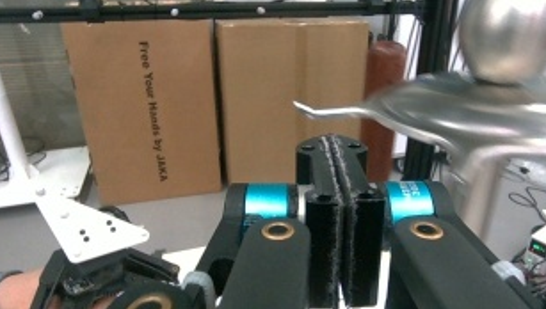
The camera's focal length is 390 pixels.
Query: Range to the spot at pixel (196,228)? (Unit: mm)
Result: 1838 millimeters, roughly.
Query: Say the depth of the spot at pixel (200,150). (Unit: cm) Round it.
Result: It's about 203 centimeters away.
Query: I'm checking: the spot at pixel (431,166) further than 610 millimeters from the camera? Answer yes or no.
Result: Yes
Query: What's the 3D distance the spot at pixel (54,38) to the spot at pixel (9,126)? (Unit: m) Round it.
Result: Approximately 0.70 meters.
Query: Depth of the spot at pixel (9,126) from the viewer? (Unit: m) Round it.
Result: 1.98 meters, roughly.
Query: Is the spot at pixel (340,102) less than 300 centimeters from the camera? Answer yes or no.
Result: Yes
